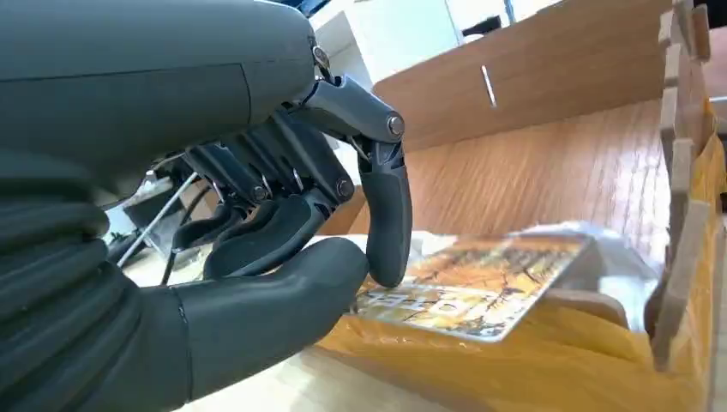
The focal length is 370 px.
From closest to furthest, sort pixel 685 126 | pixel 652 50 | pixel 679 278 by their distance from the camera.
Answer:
1. pixel 679 278
2. pixel 685 126
3. pixel 652 50

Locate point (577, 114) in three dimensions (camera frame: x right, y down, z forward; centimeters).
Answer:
(12.1, -5.5, 21.3)

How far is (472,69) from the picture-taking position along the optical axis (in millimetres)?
237

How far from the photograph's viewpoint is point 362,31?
412 millimetres

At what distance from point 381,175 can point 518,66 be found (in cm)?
14.3

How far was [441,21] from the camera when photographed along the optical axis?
49.7 centimetres

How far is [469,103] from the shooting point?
0.822 ft

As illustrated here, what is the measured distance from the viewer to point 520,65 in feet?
0.716

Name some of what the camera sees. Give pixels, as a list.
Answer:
- card (479,288)

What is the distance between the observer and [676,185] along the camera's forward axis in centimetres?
10.3

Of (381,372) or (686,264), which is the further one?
(381,372)

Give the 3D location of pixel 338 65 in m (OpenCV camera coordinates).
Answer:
(-0.058, -0.263, 0.676)

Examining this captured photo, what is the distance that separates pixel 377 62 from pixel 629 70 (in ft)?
0.936

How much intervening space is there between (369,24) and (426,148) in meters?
0.212

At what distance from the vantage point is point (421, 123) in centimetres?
28.3

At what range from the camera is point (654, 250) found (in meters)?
0.138
